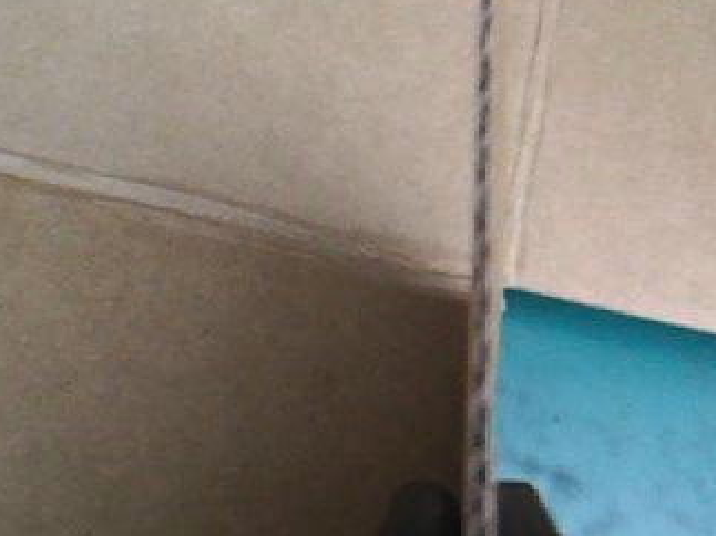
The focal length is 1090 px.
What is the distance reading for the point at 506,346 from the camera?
0.196m

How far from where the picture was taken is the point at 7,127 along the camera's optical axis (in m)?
0.181

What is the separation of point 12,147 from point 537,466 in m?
0.103

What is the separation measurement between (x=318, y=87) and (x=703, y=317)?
8.1cm

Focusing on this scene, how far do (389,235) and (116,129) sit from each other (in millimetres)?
48

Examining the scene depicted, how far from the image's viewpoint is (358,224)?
19.0 cm

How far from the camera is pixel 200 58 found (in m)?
0.189

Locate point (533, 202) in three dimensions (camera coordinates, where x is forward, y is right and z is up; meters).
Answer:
(0.194, 0.031, 0.012)

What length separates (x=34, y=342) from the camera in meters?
0.176

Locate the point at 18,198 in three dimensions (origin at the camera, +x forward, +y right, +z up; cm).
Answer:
(17.9, -5.3, 1.1)

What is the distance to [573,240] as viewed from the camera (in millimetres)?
194

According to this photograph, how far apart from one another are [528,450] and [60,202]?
0.090 metres

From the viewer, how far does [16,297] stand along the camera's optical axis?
0.176 meters

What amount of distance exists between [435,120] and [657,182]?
0.043 metres

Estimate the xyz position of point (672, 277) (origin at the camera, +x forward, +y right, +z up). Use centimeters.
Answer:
(19.7, 5.8, -0.2)

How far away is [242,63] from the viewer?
191 millimetres

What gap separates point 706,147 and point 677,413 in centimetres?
5.1

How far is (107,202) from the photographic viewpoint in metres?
0.182
